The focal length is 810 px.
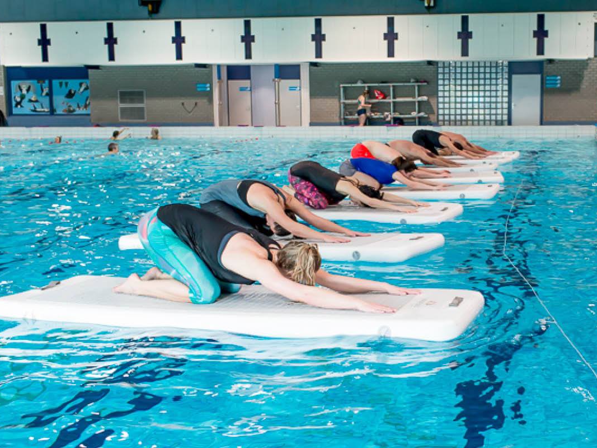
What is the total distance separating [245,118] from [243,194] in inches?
811

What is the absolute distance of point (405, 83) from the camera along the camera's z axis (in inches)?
967

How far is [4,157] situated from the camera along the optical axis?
18072 mm

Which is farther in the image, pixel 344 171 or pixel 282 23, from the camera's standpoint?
pixel 282 23

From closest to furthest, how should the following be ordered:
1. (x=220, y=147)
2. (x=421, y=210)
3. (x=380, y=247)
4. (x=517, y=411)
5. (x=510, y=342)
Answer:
(x=517, y=411)
(x=510, y=342)
(x=380, y=247)
(x=421, y=210)
(x=220, y=147)

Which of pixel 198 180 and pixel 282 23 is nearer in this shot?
pixel 198 180

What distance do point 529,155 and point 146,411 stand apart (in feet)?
47.0

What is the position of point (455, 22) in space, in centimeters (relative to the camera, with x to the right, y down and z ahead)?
(457, -589, 2344)

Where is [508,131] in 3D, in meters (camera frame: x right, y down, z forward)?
(5.85, -2.56, 22.32)

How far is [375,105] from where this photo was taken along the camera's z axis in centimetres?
2487

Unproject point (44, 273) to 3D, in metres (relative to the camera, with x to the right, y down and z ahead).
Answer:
(-2.04, 0.40, 6.50)

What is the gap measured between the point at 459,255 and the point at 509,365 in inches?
113

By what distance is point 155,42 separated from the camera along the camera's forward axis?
25161 millimetres

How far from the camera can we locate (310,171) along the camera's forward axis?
8608 mm

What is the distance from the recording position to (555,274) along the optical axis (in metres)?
6.09

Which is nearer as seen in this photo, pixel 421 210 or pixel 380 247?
pixel 380 247

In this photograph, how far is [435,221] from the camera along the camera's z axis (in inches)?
328

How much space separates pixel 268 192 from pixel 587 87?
1993cm

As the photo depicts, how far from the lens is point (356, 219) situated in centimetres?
852

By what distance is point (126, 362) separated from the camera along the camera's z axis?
4.26m

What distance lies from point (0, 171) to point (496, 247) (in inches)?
421

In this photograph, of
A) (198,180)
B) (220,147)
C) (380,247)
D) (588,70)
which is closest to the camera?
(380,247)

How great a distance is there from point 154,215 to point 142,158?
42.1ft
